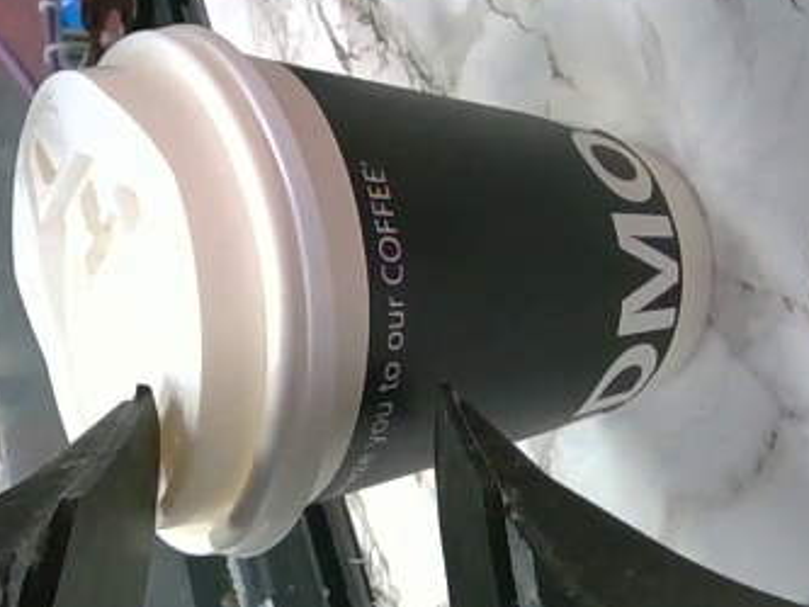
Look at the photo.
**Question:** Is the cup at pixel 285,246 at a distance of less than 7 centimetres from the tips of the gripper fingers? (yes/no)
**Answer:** Yes

